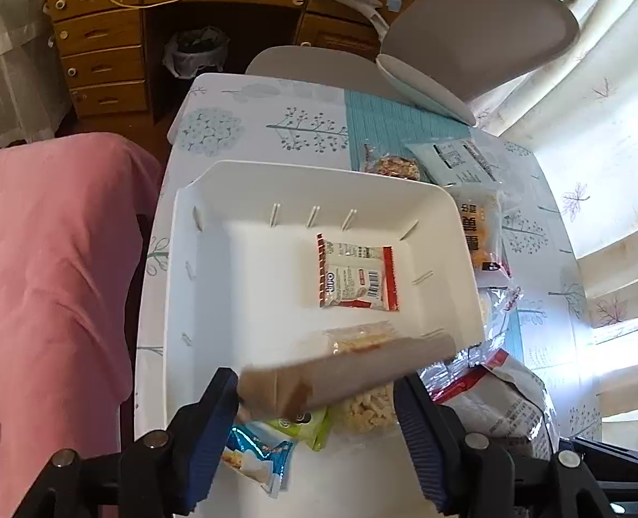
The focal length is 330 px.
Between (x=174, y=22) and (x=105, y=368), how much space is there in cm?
134.6

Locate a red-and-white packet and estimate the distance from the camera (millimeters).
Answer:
(355, 277), 314 millimeters

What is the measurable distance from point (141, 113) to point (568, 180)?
1.369 metres

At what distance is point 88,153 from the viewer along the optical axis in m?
0.449

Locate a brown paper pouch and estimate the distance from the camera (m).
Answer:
[347,372], 0.103 m

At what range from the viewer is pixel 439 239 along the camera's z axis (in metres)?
0.311

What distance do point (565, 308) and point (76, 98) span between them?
1.561 meters

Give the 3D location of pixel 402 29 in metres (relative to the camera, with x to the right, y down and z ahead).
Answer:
(0.230, -0.643, 0.742)

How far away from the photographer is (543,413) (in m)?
0.106

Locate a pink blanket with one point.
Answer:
(23, 272)

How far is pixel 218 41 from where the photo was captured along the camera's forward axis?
1.145 metres

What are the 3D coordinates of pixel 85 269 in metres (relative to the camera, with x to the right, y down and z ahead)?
(-0.341, 0.007, 0.399)

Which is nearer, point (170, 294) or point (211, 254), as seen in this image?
point (170, 294)

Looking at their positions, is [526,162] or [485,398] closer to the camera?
[485,398]

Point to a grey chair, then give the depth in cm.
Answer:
(477, 29), 55.0 cm

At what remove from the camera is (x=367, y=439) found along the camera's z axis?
0.268 metres

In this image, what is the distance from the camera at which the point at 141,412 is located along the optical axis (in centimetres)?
22.6

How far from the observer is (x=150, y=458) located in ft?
0.207

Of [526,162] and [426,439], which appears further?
[526,162]

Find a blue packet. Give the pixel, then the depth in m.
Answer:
[255,458], 0.215 m

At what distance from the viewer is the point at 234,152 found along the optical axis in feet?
1.191

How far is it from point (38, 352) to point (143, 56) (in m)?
0.998

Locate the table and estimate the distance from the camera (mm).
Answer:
(255, 121), 393 mm
